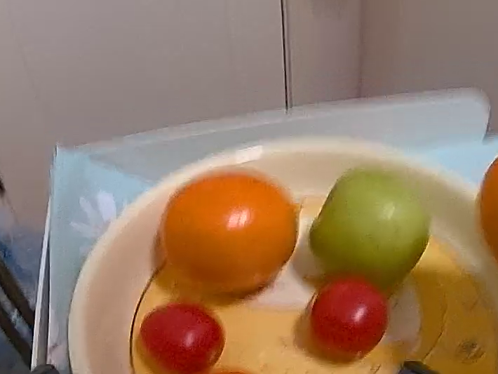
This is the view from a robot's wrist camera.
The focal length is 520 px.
Prompt: Planning a pinch grasp on the green apple at (x=369, y=230): how wide is it in centimeters?
Response: ~4.6 cm.

Prompt: Give me the direct distance from the small red fruit at (x=183, y=338) to the green apple at (x=369, y=230). [centimeters]
Response: ~8.5 cm.

